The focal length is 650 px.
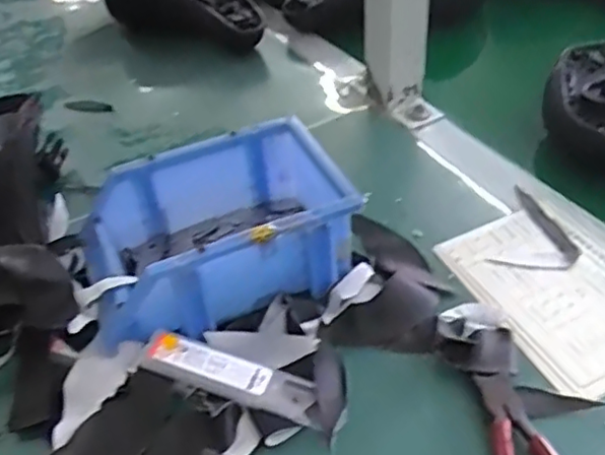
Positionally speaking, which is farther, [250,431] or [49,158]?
[49,158]

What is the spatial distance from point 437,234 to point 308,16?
1.309 ft

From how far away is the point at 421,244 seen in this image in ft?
1.635

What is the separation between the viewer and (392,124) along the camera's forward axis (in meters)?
0.627

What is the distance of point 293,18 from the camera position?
791 mm

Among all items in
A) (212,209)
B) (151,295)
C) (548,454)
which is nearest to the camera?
(548,454)

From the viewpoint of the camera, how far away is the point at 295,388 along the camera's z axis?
1.282 feet

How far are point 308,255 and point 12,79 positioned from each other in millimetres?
568

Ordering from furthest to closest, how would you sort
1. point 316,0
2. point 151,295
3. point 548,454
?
point 316,0, point 151,295, point 548,454

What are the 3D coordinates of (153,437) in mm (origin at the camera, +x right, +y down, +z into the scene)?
(-86, 121, 377)

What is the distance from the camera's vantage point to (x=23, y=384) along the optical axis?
0.408 m

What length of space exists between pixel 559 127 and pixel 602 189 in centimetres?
7.1

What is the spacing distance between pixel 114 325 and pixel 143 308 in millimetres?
23

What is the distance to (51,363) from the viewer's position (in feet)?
1.381

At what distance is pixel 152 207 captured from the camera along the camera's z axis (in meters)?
0.494

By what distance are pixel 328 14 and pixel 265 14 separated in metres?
0.082

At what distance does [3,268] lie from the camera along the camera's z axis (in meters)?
0.414

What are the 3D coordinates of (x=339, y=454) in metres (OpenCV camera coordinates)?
(0.021, 0.127, 0.368)

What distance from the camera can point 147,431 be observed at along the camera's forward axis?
0.384 meters

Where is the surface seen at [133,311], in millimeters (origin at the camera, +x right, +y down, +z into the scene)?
(-104, 51, 396)

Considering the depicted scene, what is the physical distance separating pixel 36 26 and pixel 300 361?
2.726 ft

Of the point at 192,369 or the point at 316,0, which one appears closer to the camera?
the point at 192,369

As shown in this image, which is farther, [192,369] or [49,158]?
[49,158]
